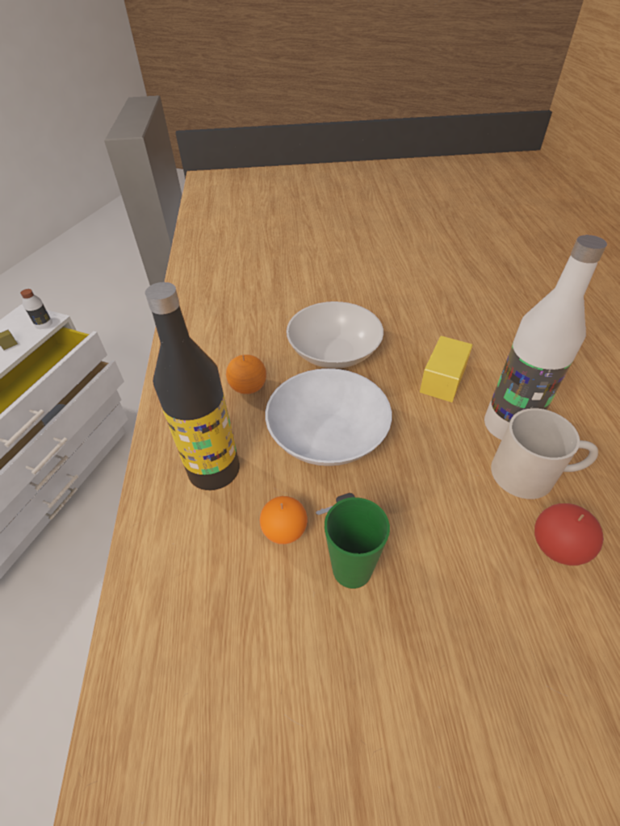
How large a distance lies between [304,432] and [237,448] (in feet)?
0.341

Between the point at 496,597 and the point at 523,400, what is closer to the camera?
the point at 496,597

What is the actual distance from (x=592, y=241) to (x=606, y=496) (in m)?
0.341

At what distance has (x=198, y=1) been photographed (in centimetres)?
265.4

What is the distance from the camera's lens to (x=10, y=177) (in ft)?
8.048

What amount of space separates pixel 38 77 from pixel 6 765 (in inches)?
117.09

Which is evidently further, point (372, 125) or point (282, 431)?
point (372, 125)

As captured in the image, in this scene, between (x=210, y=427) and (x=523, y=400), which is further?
(x=523, y=400)

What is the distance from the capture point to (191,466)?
625mm

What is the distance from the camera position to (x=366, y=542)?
0.568 meters

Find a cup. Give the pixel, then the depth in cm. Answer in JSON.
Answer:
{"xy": [355, 536], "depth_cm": 57.0}

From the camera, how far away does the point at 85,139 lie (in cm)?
280.7

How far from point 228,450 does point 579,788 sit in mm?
502

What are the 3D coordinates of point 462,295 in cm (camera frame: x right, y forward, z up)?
(30.9, 96.1, 23.9)

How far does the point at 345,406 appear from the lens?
2.464ft

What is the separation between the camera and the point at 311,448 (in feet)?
2.304

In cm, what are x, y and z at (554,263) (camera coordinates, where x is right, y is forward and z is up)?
(53.4, 103.4, 32.8)

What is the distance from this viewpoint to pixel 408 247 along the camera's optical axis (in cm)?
109.3
